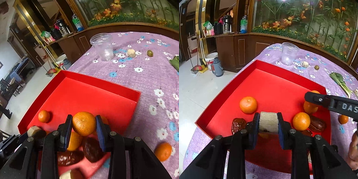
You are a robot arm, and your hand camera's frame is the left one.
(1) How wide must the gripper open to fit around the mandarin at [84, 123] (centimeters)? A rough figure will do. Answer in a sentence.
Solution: The real width of the mandarin at [84, 123] is roughly 3cm.
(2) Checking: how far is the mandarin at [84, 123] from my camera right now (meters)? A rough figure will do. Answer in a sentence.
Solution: In camera coordinates, the mandarin at [84, 123] has a depth of 0.10m.
